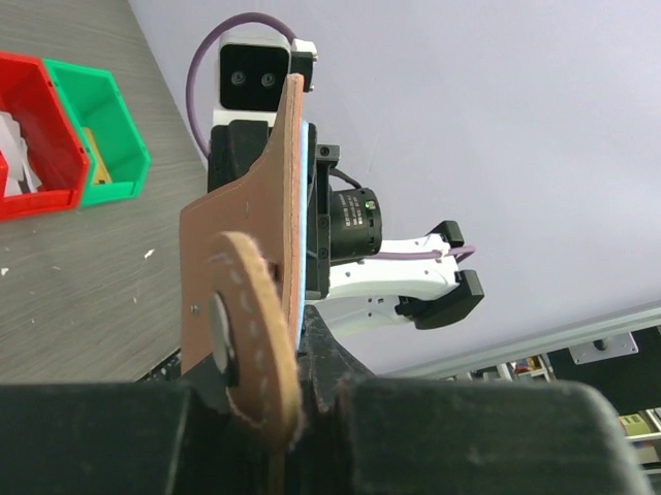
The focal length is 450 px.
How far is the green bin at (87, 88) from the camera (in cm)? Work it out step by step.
Real size ≈ 18.7 cm
Edges: (85, 67), (119, 200)
Apparent size = sqrt((119 - 85)^2 + (200 - 67)^2) = 137 px
Depth = focal length * real size / apparent size = 450 * 18.7 / 137 = 61.4 cm
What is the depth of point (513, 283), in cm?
83.0
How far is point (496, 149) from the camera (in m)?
0.791
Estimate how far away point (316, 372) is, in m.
0.082
